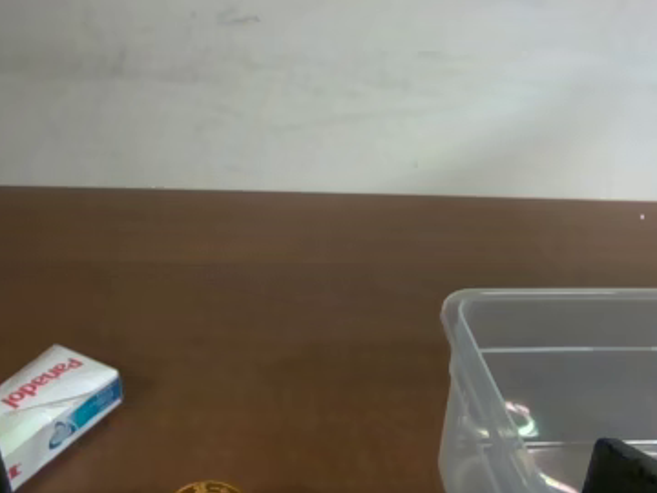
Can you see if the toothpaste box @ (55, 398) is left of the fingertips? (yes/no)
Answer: Yes.
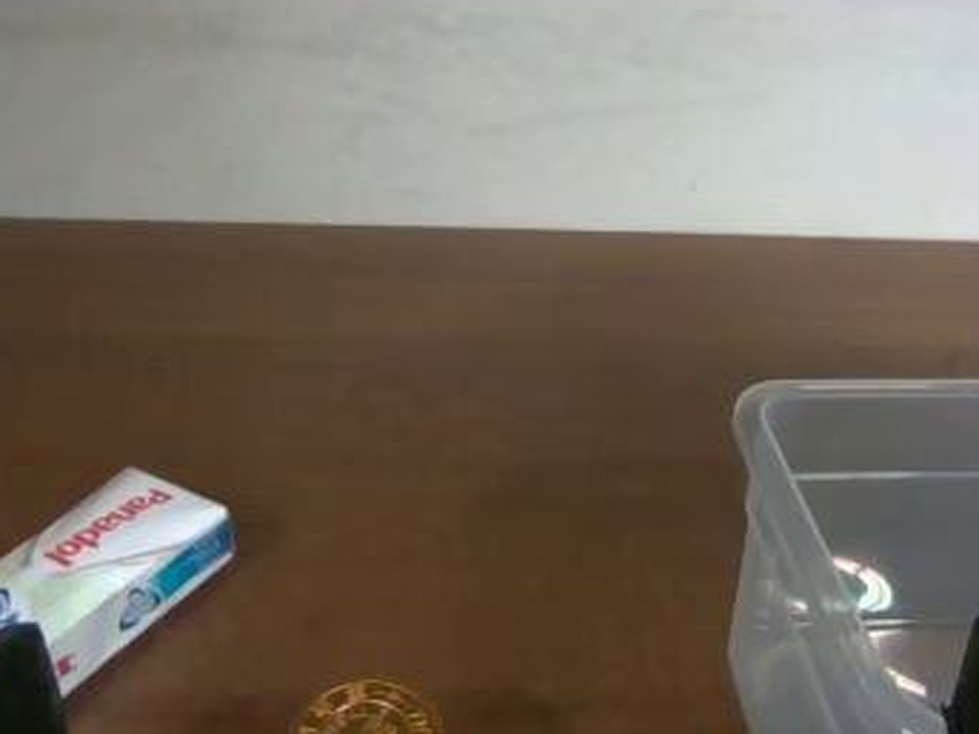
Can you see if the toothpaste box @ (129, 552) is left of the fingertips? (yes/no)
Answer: Yes.
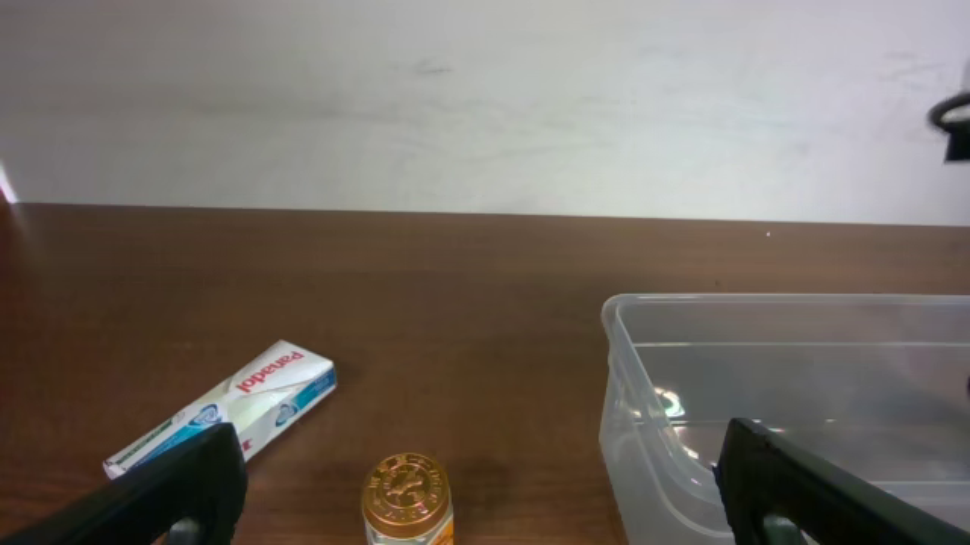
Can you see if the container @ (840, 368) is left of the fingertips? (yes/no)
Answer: No.
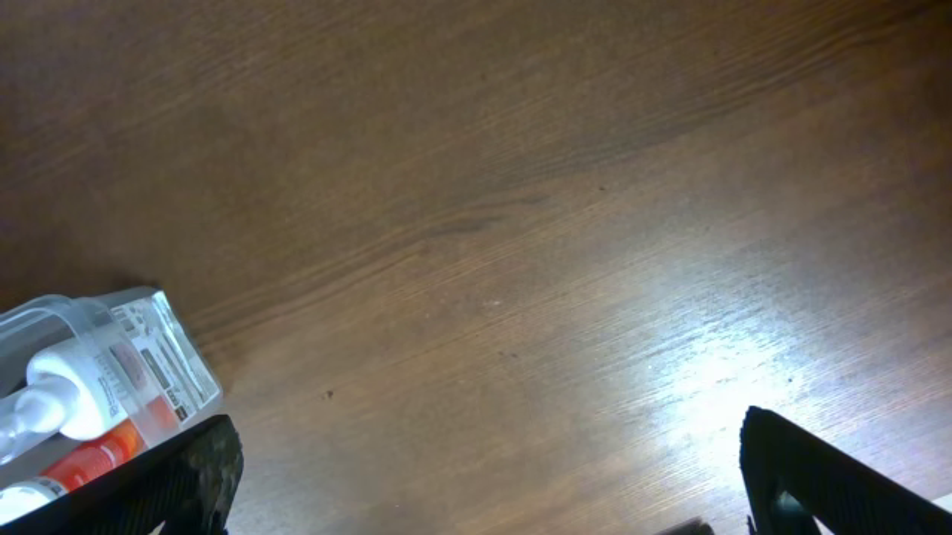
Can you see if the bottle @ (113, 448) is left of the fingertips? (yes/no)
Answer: Yes.
